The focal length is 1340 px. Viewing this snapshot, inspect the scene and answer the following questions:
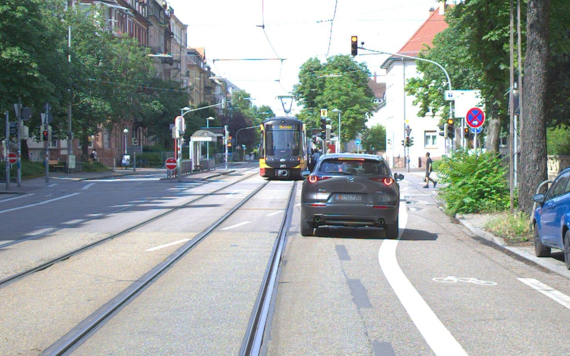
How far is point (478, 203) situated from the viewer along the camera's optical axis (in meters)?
35.0

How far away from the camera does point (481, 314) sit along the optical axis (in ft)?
42.9

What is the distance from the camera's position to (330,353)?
33.8 feet

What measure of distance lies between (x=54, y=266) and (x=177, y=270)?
170cm

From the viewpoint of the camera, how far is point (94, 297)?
14143 millimetres

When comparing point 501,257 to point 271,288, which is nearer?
point 271,288

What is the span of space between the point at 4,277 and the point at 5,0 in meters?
63.2

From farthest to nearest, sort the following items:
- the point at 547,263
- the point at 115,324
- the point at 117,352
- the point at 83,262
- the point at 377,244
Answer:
the point at 377,244
the point at 547,263
the point at 83,262
the point at 115,324
the point at 117,352

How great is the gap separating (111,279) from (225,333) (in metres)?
4.99

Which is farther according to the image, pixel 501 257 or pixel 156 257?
pixel 501 257

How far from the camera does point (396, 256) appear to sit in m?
19.9

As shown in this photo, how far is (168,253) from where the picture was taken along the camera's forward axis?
65.8ft

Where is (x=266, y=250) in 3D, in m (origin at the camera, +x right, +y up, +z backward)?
(-0.29, -1.13, -20.96)

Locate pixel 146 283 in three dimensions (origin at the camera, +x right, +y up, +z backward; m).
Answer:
(-1.61, -1.22, -15.56)

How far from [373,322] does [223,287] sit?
3.34 m

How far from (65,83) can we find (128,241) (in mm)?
57416

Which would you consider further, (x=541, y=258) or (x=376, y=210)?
(x=376, y=210)

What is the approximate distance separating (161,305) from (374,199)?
34.5 ft

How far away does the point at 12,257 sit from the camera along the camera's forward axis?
19.4 metres

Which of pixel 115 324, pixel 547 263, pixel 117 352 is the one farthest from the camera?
pixel 547 263

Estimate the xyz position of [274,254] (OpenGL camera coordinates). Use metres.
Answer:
(-0.16, -1.14, -20.08)

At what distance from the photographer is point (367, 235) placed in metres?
25.2

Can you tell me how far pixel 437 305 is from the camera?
1368 cm
